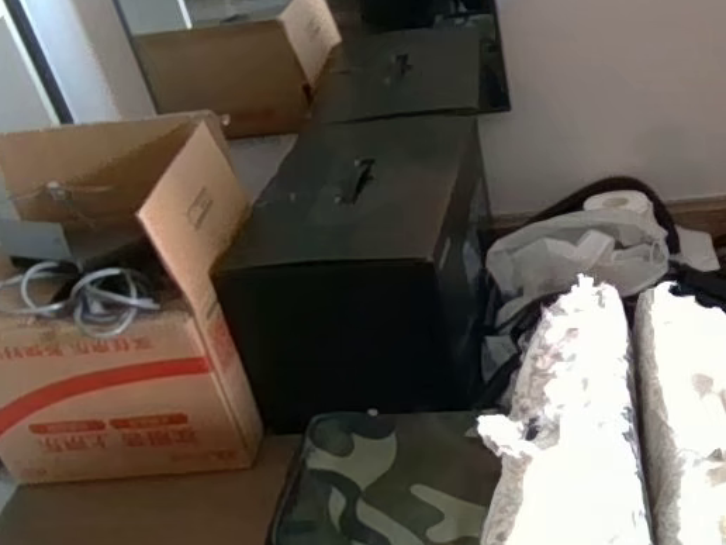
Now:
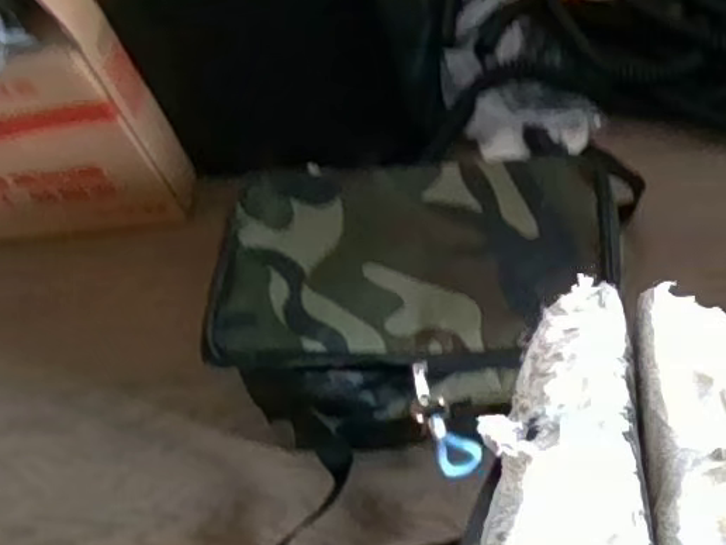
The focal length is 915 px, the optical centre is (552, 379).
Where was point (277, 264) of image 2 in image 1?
[337, 482]
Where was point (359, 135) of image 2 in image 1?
[409, 399]
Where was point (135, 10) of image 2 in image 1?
[241, 289]
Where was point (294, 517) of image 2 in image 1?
out of view
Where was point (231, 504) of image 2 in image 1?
out of view
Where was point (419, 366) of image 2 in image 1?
out of view
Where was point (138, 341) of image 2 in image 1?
out of view
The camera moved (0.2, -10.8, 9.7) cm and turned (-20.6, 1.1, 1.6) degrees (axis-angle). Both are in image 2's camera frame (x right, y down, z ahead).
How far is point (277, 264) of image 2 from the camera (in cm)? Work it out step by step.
In image 1: (337, 482)
Lens distortion: small
With the camera's turn undone = (337, 482) rotated by (20.6, -1.1, -1.6) degrees = (311, 154)
Parallax in y = 154 − 264 = -110 px
Pixels from centre = 154 − 379 = -225 px
Depth = (focal length × move down − pixels from centre × move ahead) / parallax = (915 × (-10.8) − (-225) × 9.7) / (-110) = (-9882 − (-2182.5)) / (-110) = -7699.5 / (-110) = 70.0 cm
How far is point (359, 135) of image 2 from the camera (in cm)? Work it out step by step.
In image 1: (409, 399)
Lens distortion: small
With the camera's turn undone = (409, 399) rotated by (20.6, -1.1, -1.6) degrees = (378, 62)
Parallax in y = 62 − 135 = -73 px
Pixels from centre = 62 − 379 = -317 px
Depth = (focal length × move down − pixels from centre × move ahead) / parallax = (915 × (-10.8) − (-317) × 9.7) / (-73) = (-9882 − (-3074.9)) / (-73) = -6807.1 / (-73) = 93.2 cm
